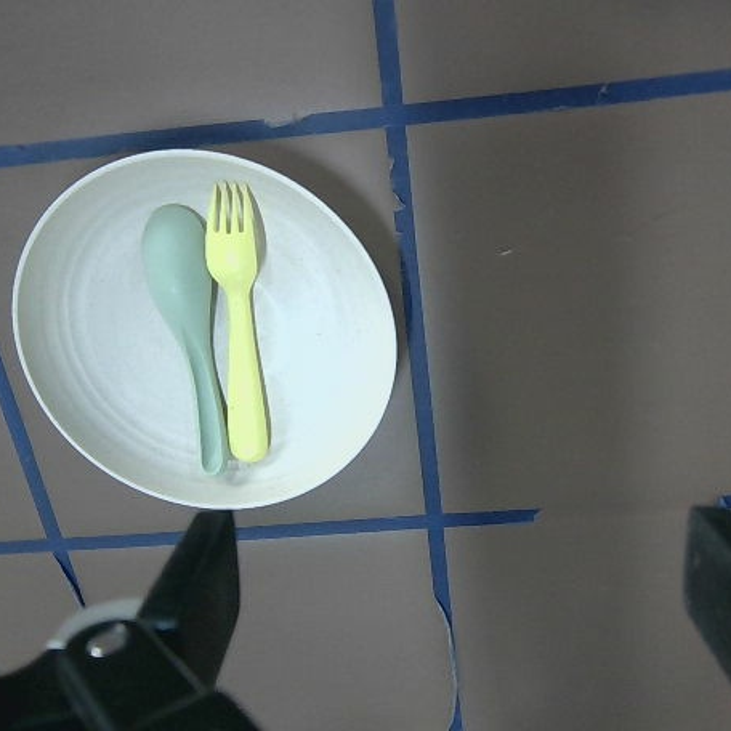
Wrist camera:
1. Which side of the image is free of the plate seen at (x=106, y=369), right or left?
right
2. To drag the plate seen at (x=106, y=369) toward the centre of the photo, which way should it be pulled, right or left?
right
